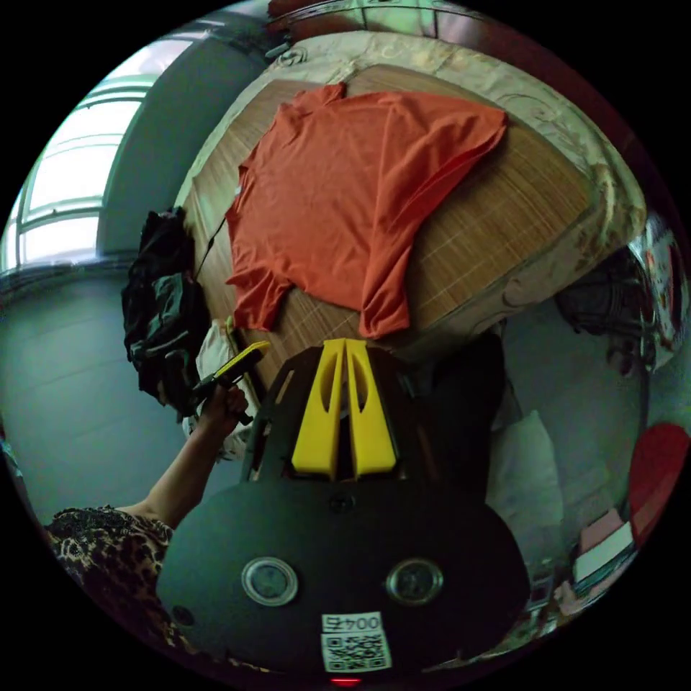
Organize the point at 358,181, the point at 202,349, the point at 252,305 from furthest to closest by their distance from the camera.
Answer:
the point at 202,349 → the point at 252,305 → the point at 358,181

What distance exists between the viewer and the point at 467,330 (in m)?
0.33

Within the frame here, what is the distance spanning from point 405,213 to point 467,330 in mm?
227

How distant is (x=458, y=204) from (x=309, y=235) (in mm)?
296

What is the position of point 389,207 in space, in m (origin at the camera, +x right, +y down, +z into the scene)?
(0.072, -0.234, 0.278)

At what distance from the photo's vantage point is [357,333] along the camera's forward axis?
1.229ft

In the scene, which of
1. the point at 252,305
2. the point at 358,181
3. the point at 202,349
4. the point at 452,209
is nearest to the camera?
the point at 452,209

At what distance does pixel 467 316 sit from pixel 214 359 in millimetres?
679

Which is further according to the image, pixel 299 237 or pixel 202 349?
pixel 202 349

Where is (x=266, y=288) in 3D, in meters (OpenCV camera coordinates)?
(-0.198, -0.150, 0.461)

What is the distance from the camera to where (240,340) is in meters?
0.56

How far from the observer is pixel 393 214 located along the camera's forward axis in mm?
279

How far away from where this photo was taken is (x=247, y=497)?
44 mm

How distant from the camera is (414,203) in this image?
0.26 m

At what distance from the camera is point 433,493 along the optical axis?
0.05m

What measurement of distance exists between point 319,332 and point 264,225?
1.081ft

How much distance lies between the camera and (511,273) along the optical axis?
232mm

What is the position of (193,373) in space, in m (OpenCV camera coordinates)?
(-0.660, 0.106, 0.714)

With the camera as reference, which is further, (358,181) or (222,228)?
(222,228)

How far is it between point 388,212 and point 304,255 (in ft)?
0.66

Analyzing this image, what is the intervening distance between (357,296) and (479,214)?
25.3 cm

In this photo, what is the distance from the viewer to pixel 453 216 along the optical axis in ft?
0.83
